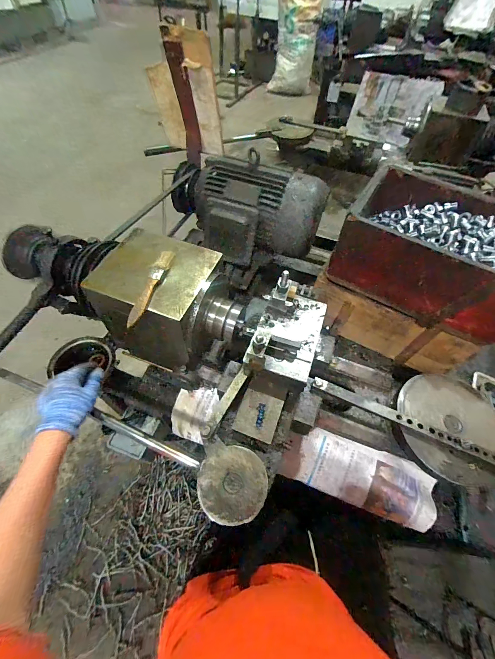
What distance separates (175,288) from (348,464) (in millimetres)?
464

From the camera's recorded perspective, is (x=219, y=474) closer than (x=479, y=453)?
Yes

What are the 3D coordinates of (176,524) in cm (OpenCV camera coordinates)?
(-26.0, 71.1, 103.4)

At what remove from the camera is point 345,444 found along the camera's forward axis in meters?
0.57

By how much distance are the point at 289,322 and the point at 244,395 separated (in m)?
0.16

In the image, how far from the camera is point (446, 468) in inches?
17.94

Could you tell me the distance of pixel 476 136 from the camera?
91.9 cm

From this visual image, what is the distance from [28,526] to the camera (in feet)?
1.10

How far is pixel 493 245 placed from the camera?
55.6 centimetres

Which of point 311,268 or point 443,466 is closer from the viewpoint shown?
point 443,466

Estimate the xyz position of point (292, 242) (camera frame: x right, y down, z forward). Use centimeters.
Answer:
(10.7, -20.8, 67.6)

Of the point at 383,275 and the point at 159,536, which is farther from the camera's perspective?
the point at 159,536

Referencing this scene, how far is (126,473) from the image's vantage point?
46.41 inches

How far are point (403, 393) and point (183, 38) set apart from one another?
893mm

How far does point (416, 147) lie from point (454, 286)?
31.48 inches

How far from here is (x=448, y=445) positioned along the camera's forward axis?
47.2 centimetres

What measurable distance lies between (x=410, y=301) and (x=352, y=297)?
116 mm

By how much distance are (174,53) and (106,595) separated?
1.64m

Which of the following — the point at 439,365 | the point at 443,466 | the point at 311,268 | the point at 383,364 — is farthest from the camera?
the point at 311,268

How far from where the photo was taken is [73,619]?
0.93 metres

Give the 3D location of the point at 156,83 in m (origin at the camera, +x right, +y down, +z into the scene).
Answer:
(-0.246, -0.667, 0.770)

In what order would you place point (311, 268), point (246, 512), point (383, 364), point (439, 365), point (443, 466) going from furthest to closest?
point (311, 268) > point (383, 364) > point (439, 365) > point (443, 466) > point (246, 512)

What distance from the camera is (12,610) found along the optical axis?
30.3 centimetres
